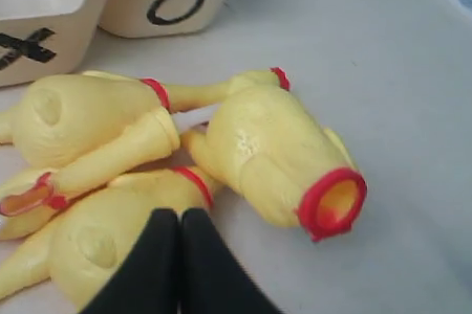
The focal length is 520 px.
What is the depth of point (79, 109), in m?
0.389
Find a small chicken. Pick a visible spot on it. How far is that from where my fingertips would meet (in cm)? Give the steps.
Where the fingertips would meet: at (183, 244), depth ≈ 12.0 cm
Small chicken: at (264, 147), depth ≈ 34.9 cm
Ahead = object depth − fingertip depth = 34.9 − 12.0 = 22.9 cm
Right of the fingertips ≈ 5.8 cm
Down from the fingertips ≈ -0.5 cm
Total distance = √(ahead² + right² + down²) = √(22.9² + 5.8² + (-0.5)²) = 23.6 cm
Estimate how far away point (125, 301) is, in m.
0.078
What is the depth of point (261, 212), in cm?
33.6
